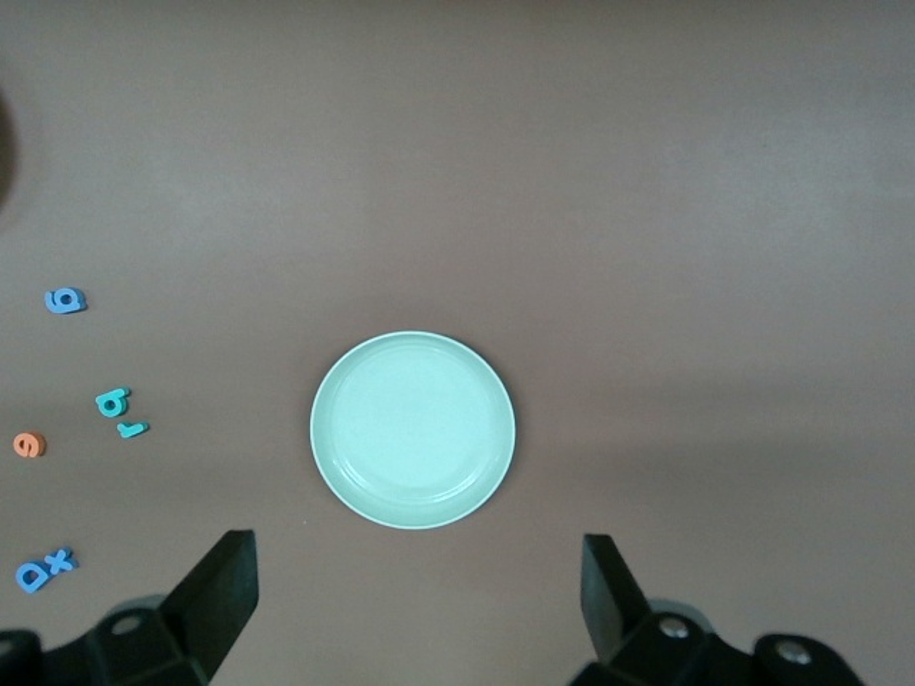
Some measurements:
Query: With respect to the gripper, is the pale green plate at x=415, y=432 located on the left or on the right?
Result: left
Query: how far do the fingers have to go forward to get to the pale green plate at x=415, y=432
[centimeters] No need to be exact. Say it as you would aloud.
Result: thirty-nine centimetres
